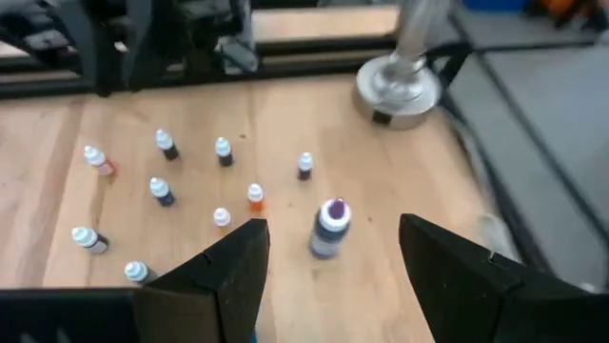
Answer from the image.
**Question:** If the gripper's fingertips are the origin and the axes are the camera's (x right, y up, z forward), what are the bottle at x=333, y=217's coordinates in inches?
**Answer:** (0.6, -0.9, 6.8)

